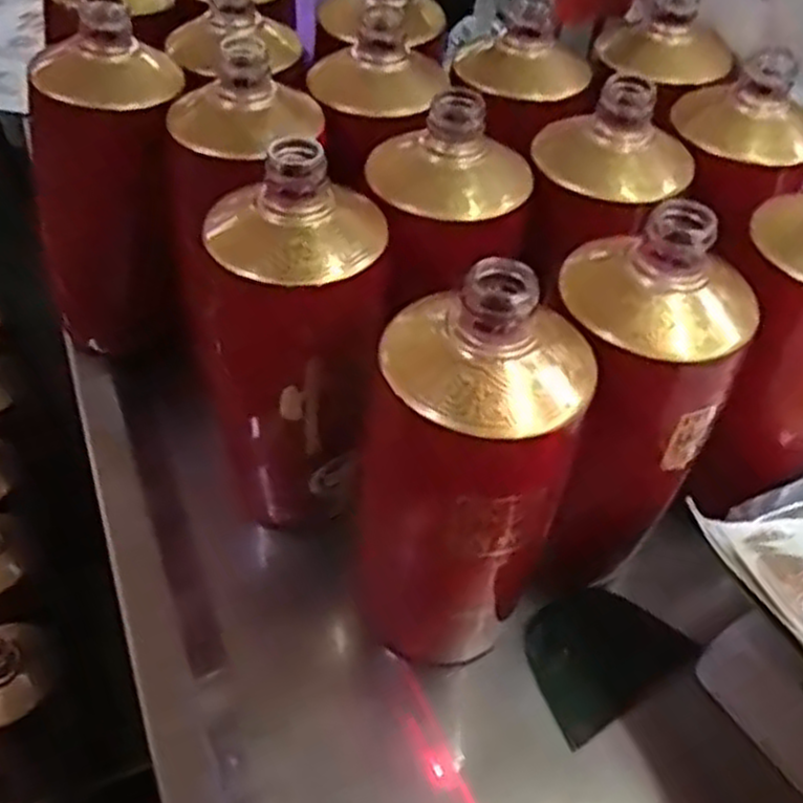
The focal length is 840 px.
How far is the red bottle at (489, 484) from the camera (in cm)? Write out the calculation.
Endpoints: (519, 261), (398, 654)
Real size ≈ 16.8 cm
Apparent size = √((519 − 398)² + (654 − 261)²) = 411 px
Distance from the camera = focal length × real size ÷ apparent size = 840 × 16.8 ÷ 411 = 34.3 cm
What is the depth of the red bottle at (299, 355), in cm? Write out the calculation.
Endpoints: (287, 138), (287, 526)
Real size ≈ 18.5 cm
Apparent size = 526 − 138 = 388 px
Distance from the camera = focal length × real size ÷ apparent size = 840 × 18.5 ÷ 388 = 40.1 cm
